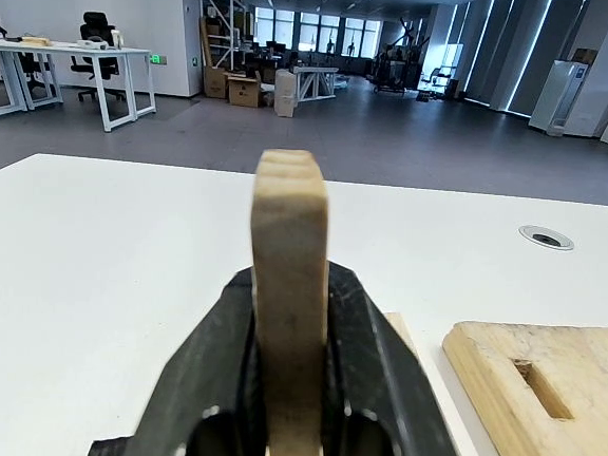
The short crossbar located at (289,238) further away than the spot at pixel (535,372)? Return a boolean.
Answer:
False
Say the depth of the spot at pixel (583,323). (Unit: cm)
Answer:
27.1 cm.
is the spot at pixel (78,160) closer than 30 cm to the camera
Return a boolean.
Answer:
False
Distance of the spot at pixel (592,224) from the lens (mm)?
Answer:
450 mm.
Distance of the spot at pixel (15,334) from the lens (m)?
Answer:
0.209 m.
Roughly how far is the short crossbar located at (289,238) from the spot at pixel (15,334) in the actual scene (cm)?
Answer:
25.5 cm.
